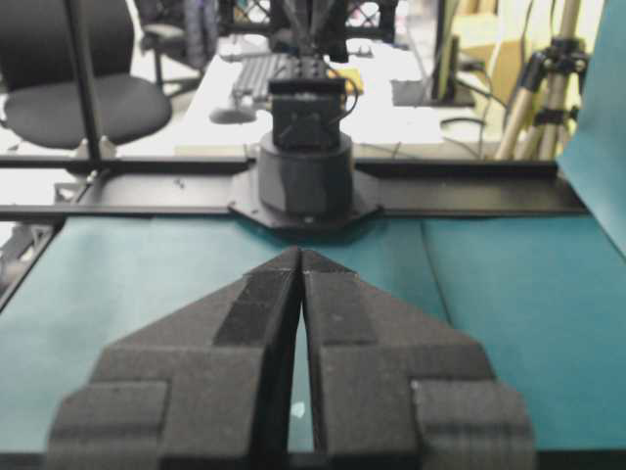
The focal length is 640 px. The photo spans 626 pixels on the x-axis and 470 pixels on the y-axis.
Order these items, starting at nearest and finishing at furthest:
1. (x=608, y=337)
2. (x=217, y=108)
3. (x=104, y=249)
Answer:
(x=608, y=337) < (x=104, y=249) < (x=217, y=108)

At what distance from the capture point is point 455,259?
66.2 centimetres

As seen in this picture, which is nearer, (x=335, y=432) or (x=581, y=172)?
(x=335, y=432)

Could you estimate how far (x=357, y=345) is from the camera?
0.300ft

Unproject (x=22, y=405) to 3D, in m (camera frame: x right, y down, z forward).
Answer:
(-0.214, 0.121, 0.475)

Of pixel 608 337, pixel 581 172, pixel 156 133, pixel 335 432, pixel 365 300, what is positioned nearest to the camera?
pixel 335 432

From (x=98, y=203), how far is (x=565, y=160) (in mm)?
576

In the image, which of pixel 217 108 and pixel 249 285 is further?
pixel 217 108

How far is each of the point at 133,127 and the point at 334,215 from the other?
102.6 centimetres

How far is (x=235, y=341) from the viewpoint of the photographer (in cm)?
9.4

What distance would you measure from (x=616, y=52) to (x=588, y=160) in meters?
0.13

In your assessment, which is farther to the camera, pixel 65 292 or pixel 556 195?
pixel 556 195

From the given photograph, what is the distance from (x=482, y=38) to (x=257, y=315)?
207.9 cm

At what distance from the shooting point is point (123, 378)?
82 mm

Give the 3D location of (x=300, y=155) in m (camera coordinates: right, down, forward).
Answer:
(-0.008, -0.090, 0.645)

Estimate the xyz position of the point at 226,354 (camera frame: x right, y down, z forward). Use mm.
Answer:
(-12, 16, 89)

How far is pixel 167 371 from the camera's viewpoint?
0.08 m

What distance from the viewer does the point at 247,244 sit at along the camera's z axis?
687 mm

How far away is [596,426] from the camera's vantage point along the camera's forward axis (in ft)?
1.53

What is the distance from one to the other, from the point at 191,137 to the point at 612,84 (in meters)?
0.67

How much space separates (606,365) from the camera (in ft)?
1.72

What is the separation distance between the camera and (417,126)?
3.810 ft

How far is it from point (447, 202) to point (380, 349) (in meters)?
0.70
